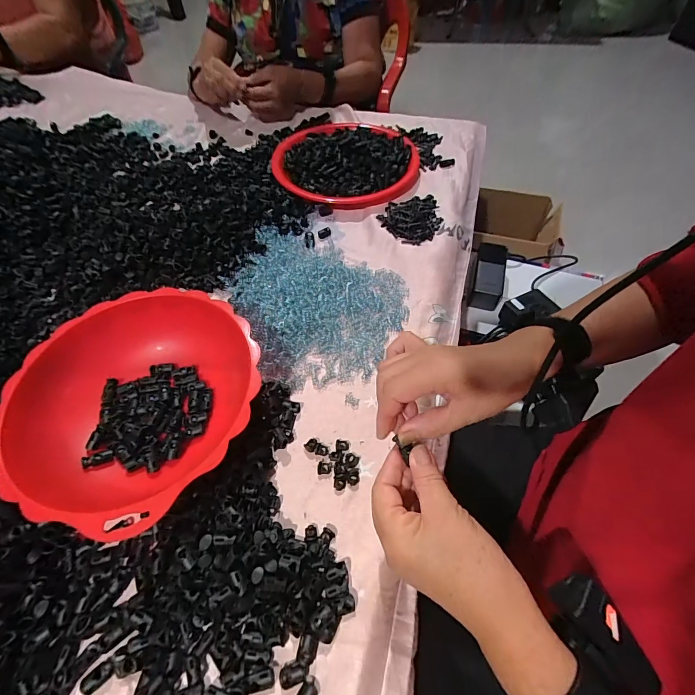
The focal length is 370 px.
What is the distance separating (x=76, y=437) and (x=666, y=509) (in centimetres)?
52.4

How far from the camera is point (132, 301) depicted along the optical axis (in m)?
0.417

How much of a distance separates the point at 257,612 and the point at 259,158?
689mm

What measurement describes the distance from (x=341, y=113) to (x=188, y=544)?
84.5 centimetres

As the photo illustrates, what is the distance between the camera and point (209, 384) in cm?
43.1

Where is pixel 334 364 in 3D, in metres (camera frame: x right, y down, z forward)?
(-0.015, 0.021, 0.445)

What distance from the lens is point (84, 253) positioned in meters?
0.531

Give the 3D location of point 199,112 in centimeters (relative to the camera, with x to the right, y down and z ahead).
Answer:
(-33.9, -53.7, 83.4)

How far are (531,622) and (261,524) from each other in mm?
220

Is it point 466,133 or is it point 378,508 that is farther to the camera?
point 466,133

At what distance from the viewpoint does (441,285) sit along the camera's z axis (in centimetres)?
50.1

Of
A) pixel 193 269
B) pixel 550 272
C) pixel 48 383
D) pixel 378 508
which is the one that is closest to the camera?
pixel 378 508

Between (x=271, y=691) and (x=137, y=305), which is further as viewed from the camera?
(x=137, y=305)

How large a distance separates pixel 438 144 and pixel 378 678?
815 mm

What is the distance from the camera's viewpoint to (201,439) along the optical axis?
393mm

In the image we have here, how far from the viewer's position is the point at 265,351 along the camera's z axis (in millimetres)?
449

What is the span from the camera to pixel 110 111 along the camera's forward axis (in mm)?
858

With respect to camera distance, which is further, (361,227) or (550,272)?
(550,272)

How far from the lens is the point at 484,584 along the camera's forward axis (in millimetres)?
229

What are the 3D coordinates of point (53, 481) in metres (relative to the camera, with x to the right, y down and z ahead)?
(-0.269, 0.123, 0.334)

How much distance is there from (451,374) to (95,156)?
0.824m

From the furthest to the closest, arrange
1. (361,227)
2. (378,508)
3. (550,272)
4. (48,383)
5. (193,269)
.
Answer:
(550,272)
(361,227)
(193,269)
(48,383)
(378,508)

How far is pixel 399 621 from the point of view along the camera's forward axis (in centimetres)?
31.7
